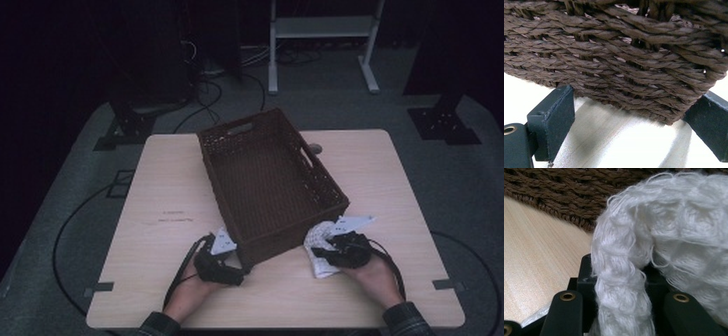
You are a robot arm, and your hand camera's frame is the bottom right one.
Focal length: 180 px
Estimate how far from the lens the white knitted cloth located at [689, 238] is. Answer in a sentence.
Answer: It's 0.075 metres away.
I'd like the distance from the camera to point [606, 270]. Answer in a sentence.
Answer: Its depth is about 0.075 metres.
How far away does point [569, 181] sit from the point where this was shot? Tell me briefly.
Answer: Roughly 0.112 metres from the viewpoint.
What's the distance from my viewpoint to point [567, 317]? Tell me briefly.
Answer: 0.059 metres.
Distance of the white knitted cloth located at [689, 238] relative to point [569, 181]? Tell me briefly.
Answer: Somewhere around 0.079 metres.
